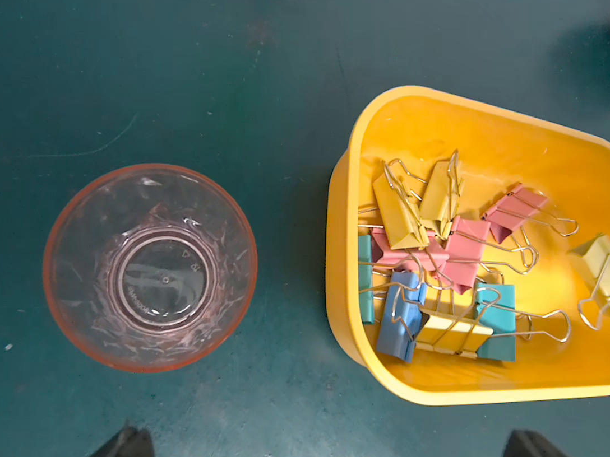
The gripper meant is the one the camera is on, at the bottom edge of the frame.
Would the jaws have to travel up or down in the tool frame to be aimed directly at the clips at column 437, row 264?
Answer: Shift down.
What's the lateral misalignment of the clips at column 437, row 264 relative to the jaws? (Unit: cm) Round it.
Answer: Roughly 7 centimeters right.
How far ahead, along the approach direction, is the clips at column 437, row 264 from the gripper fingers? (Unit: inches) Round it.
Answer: Approx. 6 inches.
